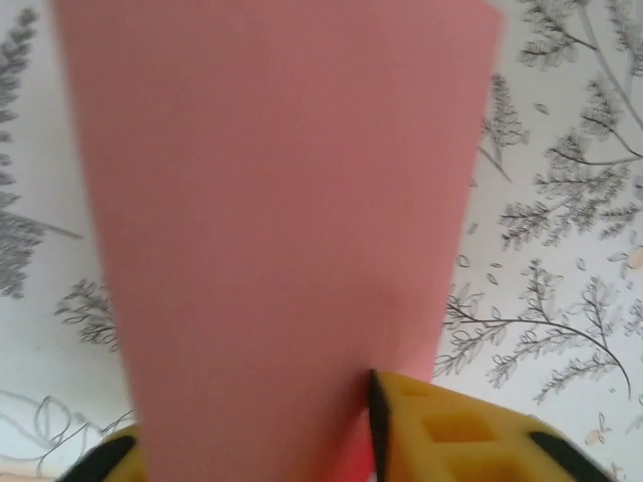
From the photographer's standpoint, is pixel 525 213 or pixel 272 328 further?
pixel 525 213

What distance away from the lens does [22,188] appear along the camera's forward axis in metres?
0.068

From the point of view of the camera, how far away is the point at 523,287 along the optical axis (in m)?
0.124

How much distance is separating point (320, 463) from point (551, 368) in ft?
0.317

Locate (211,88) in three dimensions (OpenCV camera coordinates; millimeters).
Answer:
(-19, -26, 66)

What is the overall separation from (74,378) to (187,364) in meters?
0.028

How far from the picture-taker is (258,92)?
0.069 metres

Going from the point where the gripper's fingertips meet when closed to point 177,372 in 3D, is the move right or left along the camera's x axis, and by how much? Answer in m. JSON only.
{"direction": "left", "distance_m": 0.030}

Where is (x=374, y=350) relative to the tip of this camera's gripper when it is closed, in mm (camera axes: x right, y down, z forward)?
(12, -7, 7)

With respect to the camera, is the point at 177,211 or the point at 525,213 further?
the point at 525,213

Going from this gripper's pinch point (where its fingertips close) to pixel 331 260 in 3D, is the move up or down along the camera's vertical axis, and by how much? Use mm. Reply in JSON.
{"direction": "up", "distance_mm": 31}

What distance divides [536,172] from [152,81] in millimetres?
99

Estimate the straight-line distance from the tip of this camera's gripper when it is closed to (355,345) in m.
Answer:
0.012

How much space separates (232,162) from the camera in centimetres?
7.0

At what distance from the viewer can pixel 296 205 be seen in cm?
7.8

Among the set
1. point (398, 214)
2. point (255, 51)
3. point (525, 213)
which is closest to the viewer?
point (255, 51)

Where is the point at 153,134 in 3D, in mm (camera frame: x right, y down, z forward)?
(-28, -18, 65)

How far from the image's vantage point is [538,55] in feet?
0.316

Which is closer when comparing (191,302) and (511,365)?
(191,302)

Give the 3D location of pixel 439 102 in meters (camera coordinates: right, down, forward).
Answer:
(0.026, -0.031, 0.088)

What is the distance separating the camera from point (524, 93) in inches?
3.88

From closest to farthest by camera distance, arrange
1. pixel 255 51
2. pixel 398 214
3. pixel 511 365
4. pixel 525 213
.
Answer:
1. pixel 255 51
2. pixel 398 214
3. pixel 525 213
4. pixel 511 365

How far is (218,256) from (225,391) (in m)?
0.027

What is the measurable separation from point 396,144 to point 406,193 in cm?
1.2

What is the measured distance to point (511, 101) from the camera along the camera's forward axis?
98 mm

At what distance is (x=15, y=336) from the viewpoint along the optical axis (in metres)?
0.076

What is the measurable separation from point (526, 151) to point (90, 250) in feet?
0.353
